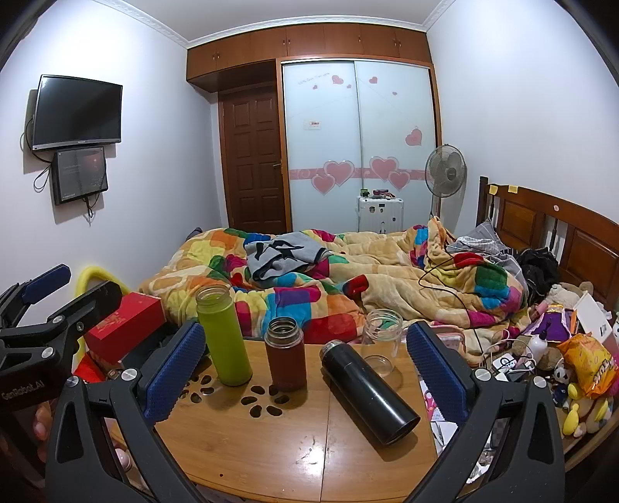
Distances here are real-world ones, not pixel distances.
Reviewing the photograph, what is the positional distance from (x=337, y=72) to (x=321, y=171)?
106.3 centimetres

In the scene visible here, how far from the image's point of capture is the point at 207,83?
6.823ft

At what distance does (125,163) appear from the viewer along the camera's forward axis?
50.47 inches

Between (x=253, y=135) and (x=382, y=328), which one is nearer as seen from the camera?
(x=382, y=328)

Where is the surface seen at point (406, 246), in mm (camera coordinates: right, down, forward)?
(497, -51, 1085)

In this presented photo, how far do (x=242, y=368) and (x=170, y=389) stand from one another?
341 mm

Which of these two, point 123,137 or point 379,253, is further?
point 123,137

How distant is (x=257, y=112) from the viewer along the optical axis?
253.7 cm

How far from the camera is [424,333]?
9.5 centimetres

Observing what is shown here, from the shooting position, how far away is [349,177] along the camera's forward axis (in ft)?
7.17

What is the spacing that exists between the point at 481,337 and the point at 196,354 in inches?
32.26

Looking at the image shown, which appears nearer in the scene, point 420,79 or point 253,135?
point 420,79

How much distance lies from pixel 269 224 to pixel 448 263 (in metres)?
2.49

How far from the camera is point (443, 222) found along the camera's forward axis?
2.09 metres

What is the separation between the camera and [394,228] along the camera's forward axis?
1.84 m

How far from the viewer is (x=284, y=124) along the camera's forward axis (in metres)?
2.05

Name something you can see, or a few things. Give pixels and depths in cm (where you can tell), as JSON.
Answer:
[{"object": "brown-red bottle", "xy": [285, 354], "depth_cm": 33.4}, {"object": "table", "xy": [270, 444], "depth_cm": 26.6}, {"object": "clear glass jar", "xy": [381, 342]}, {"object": "black flask", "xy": [369, 391], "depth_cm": 29.3}]

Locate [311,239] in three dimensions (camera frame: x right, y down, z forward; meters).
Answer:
(0.035, -0.081, 1.123)
